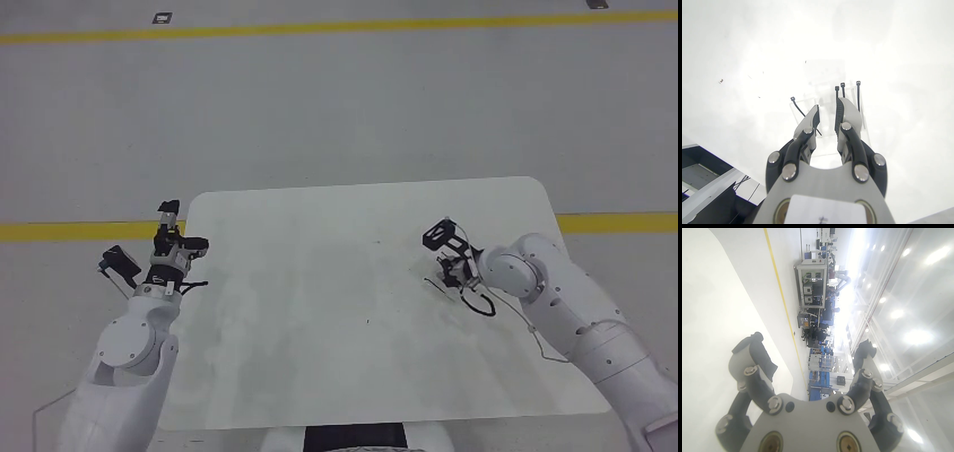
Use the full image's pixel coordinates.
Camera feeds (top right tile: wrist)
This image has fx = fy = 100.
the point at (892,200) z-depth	0.20 meters
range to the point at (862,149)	0.07 meters
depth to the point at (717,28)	0.15 meters
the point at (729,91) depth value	0.18 meters
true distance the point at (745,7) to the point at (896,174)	0.37 meters
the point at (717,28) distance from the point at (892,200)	0.46 meters
